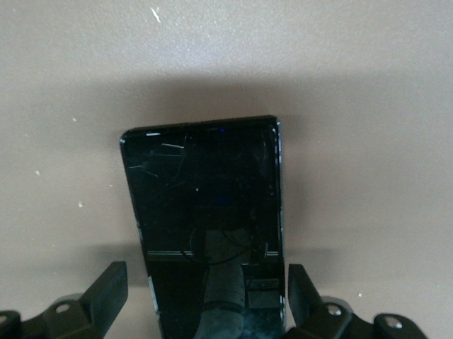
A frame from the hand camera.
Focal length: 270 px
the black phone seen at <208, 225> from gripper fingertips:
5.2 cm
